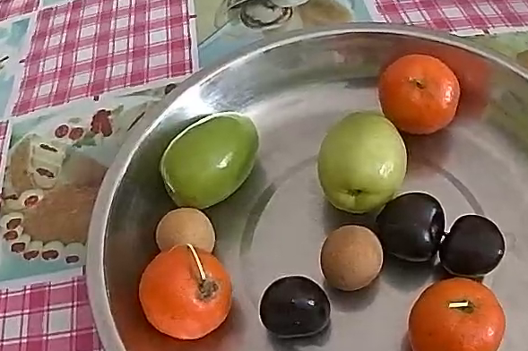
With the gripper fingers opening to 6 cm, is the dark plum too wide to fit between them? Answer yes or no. No
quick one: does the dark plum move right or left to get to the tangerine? Right
